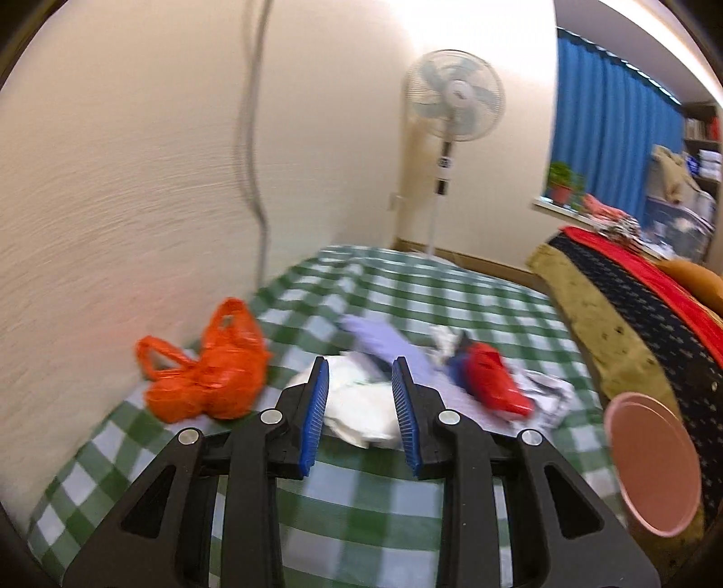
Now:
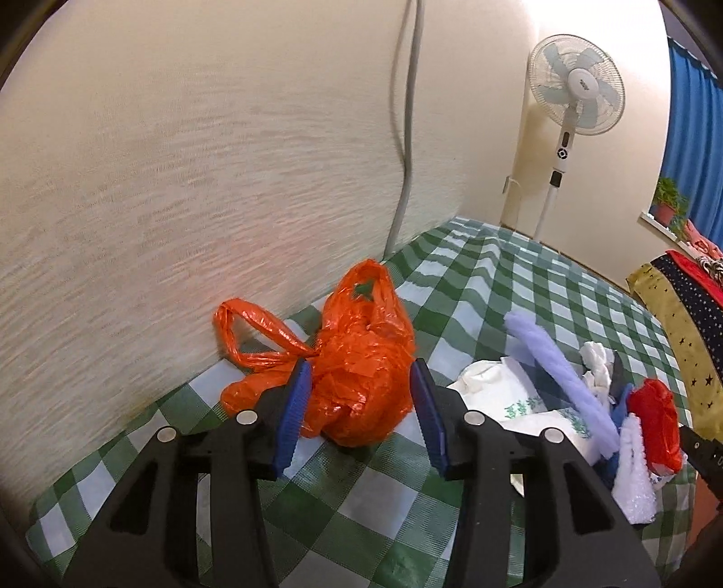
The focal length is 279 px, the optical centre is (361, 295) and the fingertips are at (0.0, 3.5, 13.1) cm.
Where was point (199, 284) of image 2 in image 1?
[114, 328]
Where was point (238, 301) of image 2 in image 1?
[150, 338]
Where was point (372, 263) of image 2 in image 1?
[232, 299]
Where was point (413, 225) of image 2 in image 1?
[282, 262]
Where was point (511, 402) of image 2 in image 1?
[345, 382]
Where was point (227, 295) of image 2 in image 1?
[140, 334]
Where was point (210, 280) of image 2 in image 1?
[122, 325]
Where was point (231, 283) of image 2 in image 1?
[139, 326]
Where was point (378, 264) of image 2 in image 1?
[237, 299]
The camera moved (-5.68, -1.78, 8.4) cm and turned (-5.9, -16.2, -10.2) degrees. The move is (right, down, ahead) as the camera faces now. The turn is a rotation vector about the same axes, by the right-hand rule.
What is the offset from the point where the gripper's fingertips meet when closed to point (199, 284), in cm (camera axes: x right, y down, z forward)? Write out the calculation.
In image 1: (114, 328)
Lens distortion: too large to triangulate
Depth by eye ≈ 13.6 cm
Right of the camera ≈ -9.0 cm
Down from the camera ≈ -0.6 cm
Offset = (right, down, depth) − fingertips = (-9.0, -0.6, 13.6) − (0.0, 3.5, 13.1) = (-9.0, -4.1, 0.5) cm
Is that point where the fingertips would close? no
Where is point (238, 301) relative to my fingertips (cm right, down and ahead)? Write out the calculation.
In image 1: (150, 338)
Lens distortion: large, but it has little effect on this depth
Without the rotation = (150, 338) rotated by (5.9, 16.2, 10.2) degrees = (254, 279)
Parallax in y = 279 − 301 = -22 px
Pixels from centre = 279 − 295 = -16 px
Depth = (focal length × move down − pixels from centre × move ahead) / parallax = (279 × (-1.78) − (-16) × 8.4) / (-22) = (-496.62 − (-134.4)) / (-22) = -362.22 / (-22) = 16.5 cm
Right of the camera ≈ -7.8 cm
Down from the camera ≈ 0.4 cm
Offset = (right, down, depth) − fingertips = (-7.8, 0.4, 16.5) − (0.0, 3.5, 13.1) = (-7.8, -3.1, 3.4) cm
Is that point where the fingertips would close? no
